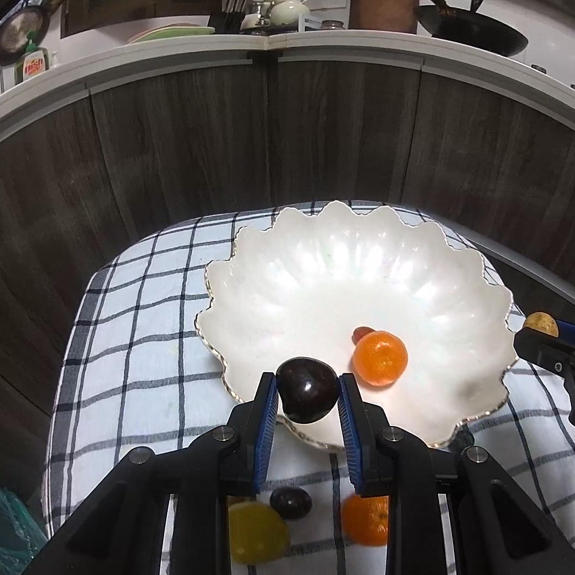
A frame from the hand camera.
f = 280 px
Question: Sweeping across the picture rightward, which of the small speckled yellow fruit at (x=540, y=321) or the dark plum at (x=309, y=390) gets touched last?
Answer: The small speckled yellow fruit.

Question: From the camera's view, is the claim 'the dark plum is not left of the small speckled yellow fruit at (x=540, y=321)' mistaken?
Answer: Yes.

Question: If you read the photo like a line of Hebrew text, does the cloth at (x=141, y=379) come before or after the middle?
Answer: After.

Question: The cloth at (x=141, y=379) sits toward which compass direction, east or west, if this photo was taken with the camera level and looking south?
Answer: East.

